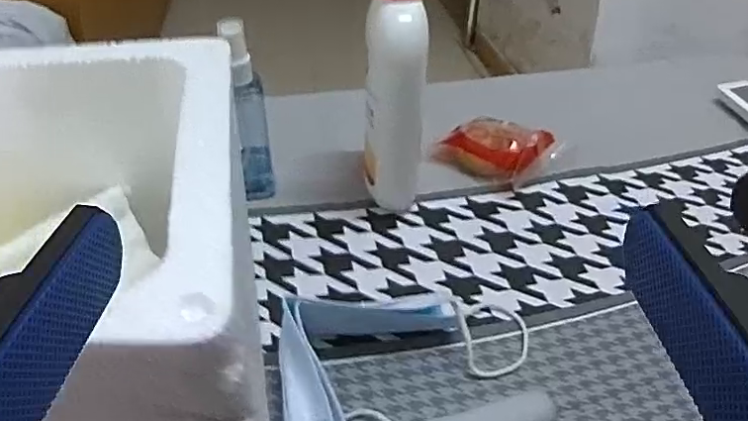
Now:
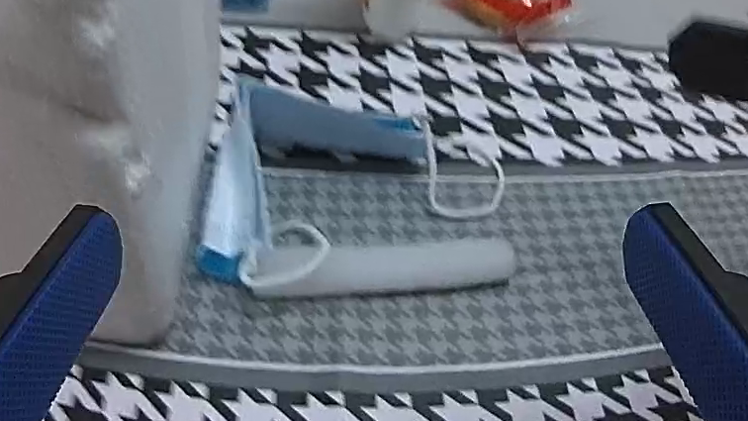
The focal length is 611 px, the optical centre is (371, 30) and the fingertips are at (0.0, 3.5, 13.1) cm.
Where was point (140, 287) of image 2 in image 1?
out of view
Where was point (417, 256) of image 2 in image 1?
[470, 419]
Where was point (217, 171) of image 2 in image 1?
[284, 378]
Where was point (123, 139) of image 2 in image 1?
out of view
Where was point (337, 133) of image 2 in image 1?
[379, 323]
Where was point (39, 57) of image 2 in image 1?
[185, 399]
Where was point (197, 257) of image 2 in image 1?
out of view
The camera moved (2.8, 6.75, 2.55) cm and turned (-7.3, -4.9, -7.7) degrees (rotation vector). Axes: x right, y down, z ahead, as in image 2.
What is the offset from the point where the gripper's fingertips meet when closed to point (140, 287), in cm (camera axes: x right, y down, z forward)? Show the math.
Match in image 1: out of view, so can't triangulate
Depth ≈ 17.6 cm
Right of the camera ≈ -7.5 cm
Down from the camera ≈ 8.4 cm
Offset = (right, down, depth) − fingertips = (-7.5, 8.4, 17.6) − (0.0, 3.5, 13.1) = (-7.5, 4.9, 4.5) cm
Would closing now pinch that exact spot? no
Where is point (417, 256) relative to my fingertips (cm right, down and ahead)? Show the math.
Match in image 1: (470, 419)
Lens distortion: too large to triangulate
Depth ≈ 23.7 cm
Right of the camera ≈ 1.9 cm
Down from the camera ≈ 9.2 cm
Offset = (right, down, depth) − fingertips = (1.9, 9.2, 23.7) − (0.0, 3.5, 13.1) = (1.9, 5.7, 10.6) cm
Would closing now pinch that exact spot? no
